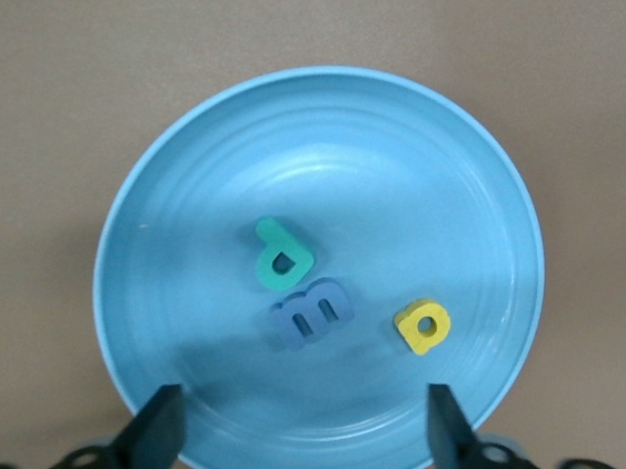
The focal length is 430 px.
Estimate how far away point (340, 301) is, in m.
0.204
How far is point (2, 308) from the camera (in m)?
0.189
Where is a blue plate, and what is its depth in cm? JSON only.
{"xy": [341, 138], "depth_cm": 19.2}
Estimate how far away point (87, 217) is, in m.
0.188
